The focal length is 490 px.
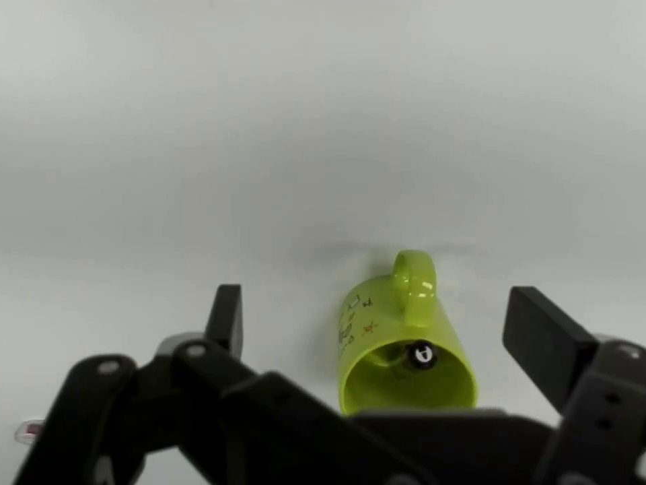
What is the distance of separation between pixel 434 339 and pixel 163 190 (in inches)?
8.65

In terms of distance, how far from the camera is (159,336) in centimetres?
40.9

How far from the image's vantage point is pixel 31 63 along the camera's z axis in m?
0.332

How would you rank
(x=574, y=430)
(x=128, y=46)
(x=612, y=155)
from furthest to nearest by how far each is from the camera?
(x=612, y=155), (x=128, y=46), (x=574, y=430)

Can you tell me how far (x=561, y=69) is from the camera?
333 millimetres

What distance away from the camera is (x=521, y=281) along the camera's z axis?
1.273ft

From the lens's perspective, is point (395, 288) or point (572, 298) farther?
point (572, 298)

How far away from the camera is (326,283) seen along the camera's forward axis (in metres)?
0.390

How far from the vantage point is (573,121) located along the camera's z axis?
34.5 cm

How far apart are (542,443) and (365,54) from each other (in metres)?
0.287

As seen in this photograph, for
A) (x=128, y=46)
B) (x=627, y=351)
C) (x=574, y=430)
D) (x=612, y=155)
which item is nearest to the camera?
(x=574, y=430)

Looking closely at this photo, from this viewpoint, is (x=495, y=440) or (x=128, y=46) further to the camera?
(x=128, y=46)

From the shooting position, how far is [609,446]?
8.2 cm

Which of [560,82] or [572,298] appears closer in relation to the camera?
[560,82]

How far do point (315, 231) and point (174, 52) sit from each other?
0.525ft

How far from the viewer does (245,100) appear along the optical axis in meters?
0.340

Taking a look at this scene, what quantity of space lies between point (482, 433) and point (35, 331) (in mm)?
423

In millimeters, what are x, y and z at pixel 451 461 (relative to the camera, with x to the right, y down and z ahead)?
(22, 37, 86)

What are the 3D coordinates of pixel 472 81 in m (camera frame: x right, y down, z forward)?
(0.098, -0.106, 0.335)

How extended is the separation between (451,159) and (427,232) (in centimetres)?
5.6

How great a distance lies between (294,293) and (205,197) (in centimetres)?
10.3

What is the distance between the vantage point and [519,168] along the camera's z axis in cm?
35.7

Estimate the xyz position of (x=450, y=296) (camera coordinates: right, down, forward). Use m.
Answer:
(0.098, 0.042, 0.393)
